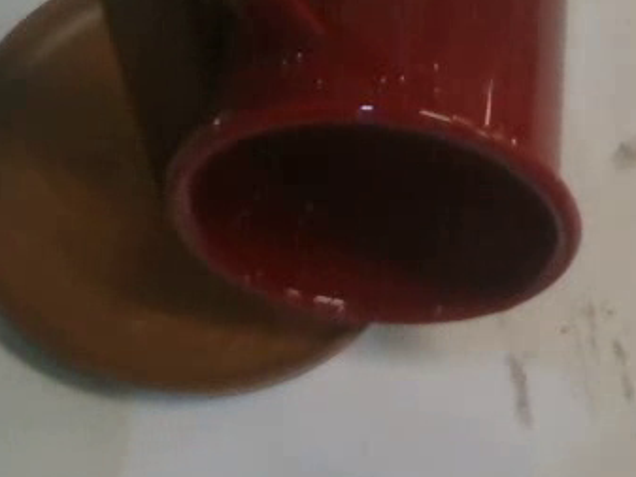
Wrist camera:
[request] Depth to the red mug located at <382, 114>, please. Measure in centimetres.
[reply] 23.9 centimetres.
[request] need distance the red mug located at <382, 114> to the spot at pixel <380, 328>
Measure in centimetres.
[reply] 12.4 centimetres.
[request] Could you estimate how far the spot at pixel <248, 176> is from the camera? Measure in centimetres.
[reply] 31.3 centimetres.
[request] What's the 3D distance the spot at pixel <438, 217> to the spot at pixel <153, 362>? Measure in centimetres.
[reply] 9.3 centimetres.
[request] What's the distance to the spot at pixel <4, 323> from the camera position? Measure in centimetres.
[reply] 35.0 centimetres.
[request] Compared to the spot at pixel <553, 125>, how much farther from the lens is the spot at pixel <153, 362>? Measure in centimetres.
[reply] 7.2 centimetres.
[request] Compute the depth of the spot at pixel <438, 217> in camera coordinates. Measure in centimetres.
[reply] 31.9 centimetres.
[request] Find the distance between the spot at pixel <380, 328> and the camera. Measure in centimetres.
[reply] 35.1 centimetres.
